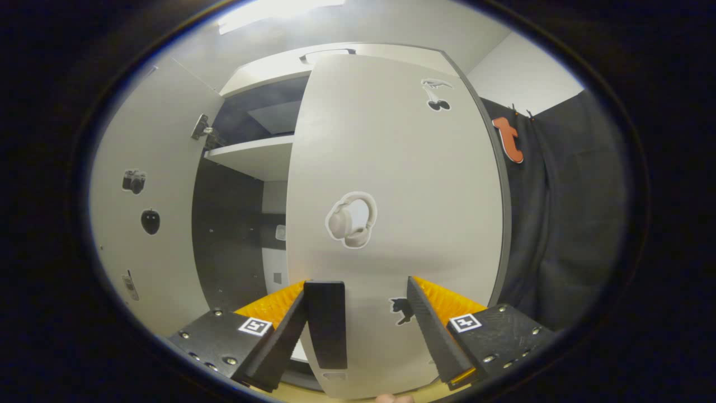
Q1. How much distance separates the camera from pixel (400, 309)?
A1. about 162 millimeters

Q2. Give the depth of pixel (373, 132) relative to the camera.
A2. about 181 millimeters

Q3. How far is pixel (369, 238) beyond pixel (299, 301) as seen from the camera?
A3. about 60 millimeters

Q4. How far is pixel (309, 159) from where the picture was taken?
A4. about 175 millimeters

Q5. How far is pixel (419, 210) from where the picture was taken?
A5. about 175 millimeters

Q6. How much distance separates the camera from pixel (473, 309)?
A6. about 77 millimeters

